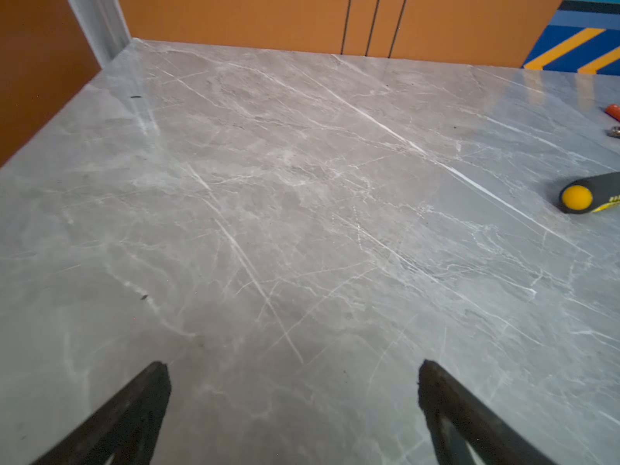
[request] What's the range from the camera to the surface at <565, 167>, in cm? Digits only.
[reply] 28
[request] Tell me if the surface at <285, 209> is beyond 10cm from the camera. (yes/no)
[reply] Yes.
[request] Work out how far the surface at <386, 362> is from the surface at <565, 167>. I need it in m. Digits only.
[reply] 0.28
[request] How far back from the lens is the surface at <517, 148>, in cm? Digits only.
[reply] 29
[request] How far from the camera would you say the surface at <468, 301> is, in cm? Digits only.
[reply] 18
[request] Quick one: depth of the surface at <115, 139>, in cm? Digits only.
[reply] 25
